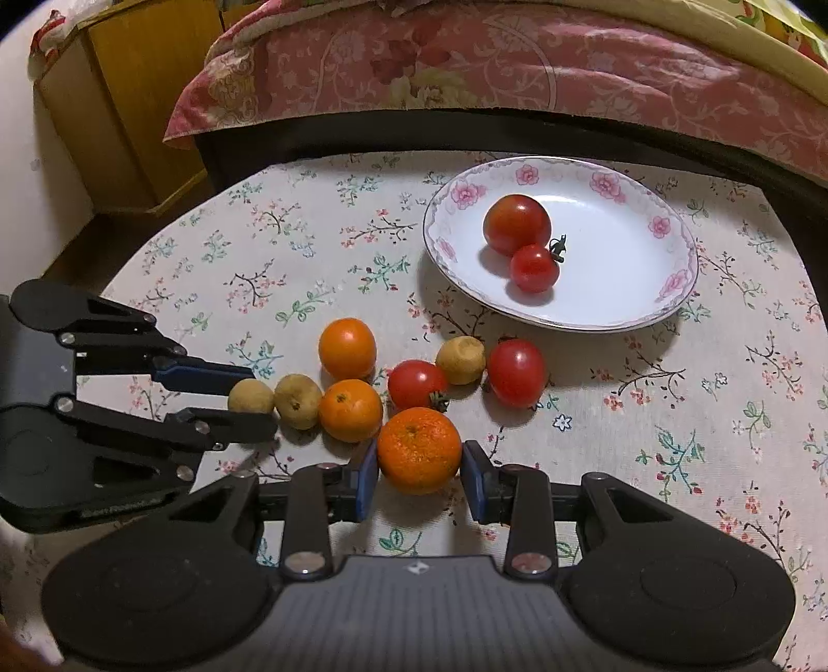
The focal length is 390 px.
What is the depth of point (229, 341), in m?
0.243
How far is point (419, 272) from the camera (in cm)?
25.6
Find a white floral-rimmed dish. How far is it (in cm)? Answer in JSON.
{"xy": [631, 266], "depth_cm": 22.4}
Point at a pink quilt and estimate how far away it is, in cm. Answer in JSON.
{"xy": [527, 57], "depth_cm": 24.4}
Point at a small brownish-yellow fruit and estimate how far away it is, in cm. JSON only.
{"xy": [248, 395], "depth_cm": 18.2}
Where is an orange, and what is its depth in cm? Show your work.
Location: (418, 444)
Opposite edges: (419, 407), (419, 493)
Size in the image = 493 − 407 = 86 px
Actual size ≈ 3.1 cm
Distance from the camera = focal length × actual size / size in the image = 390 × 3.1 / 86 = 14.1 cm
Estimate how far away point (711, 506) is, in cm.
14.0
